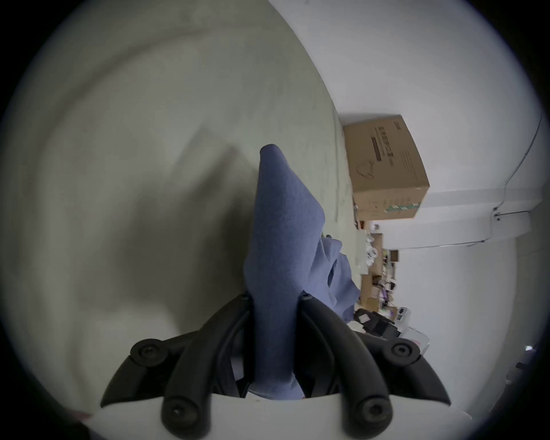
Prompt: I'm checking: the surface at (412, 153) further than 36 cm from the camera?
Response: Yes.

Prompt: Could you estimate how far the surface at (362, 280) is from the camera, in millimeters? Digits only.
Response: 1438

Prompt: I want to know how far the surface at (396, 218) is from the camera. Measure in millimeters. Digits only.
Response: 1087

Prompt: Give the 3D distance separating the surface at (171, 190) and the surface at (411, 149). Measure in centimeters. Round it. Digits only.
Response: 119

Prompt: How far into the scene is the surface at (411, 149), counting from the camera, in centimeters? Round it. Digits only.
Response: 72

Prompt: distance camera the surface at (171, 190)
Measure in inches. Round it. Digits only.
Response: 3

